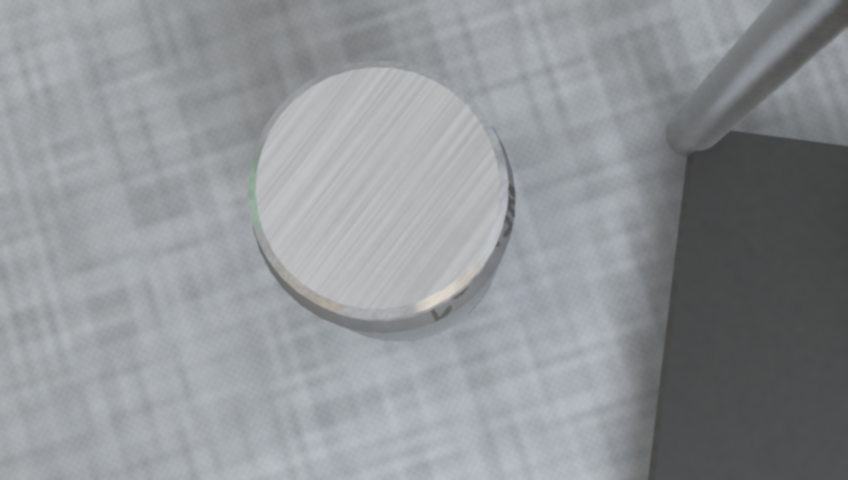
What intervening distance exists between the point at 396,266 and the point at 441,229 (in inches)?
0.48

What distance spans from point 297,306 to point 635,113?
117 mm

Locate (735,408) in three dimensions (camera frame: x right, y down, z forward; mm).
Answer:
(88, 48, 349)

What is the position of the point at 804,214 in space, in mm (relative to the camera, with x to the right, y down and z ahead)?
(109, -7, 354)

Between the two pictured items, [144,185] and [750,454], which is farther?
[144,185]

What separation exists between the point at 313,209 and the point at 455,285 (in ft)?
0.111

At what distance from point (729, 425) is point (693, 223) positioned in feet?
0.191

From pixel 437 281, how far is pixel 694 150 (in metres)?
0.130

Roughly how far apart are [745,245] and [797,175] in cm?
2.6

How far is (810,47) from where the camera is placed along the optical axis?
243mm

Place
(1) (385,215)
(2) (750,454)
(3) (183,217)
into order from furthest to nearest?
(3) (183,217) → (2) (750,454) → (1) (385,215)

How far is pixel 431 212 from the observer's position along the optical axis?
0.850 ft

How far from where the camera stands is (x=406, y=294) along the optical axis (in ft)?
0.844

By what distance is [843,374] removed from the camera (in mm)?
349

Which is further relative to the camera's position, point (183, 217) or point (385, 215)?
point (183, 217)

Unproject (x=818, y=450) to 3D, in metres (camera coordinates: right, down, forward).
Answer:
(0.111, 0.059, 0.347)

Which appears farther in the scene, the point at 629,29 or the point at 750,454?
the point at 629,29

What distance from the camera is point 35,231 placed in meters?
0.371

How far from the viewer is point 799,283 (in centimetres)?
35.2

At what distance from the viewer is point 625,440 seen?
360 mm

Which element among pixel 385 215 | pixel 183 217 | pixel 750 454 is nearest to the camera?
pixel 385 215

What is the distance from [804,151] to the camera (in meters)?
0.356

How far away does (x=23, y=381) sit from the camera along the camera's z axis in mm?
366
